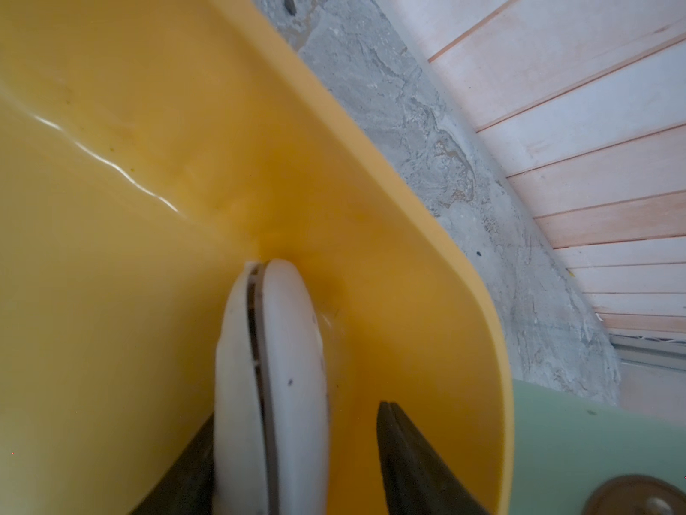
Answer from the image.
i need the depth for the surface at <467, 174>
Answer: The surface at <467, 174> sits about 22.1 centimetres away.
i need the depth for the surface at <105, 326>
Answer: The surface at <105, 326> sits about 7.7 centimetres away.
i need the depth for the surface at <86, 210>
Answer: The surface at <86, 210> sits about 7.4 centimetres away.
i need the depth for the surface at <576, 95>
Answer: The surface at <576, 95> sits about 21.9 centimetres away.
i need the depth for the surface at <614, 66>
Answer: The surface at <614, 66> sits about 20.1 centimetres away.
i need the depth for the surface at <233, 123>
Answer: The surface at <233, 123> sits about 6.6 centimetres away.
